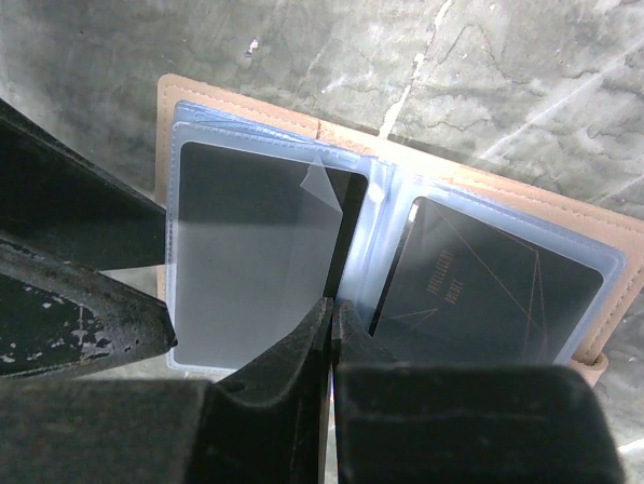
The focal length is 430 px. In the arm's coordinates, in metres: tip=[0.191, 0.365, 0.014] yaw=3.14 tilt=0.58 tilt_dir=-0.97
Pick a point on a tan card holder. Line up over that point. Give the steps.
Tan card holder: pixel (641, 240)
Where the gripper would land: (346, 298)
Gap right in the image: about 0.085 m
Gap up in the image: about 0.035 m
Image right, in the arm's axes = (cos(yaw), sin(yaw)) = (cos(3.14), sin(3.14)) = (-1.000, 0.002)
Image up, in the arm's axes = (-sin(yaw), cos(yaw)) = (-0.002, -1.000)
Move = gap right * image right + gap up * image up = 0.085 * (-1.000, 0.002) + 0.035 * (-0.002, -1.000) = (-0.085, -0.035) m
Goal = tip + move = (0.191, 0.365) + (-0.085, -0.035) = (0.106, 0.330) m
Length of the move = sqrt((-0.085)^2 + (-0.035)^2) = 0.092 m
Lined up before moving (within 0.02 m)? 0.092 >= 0.02, so no
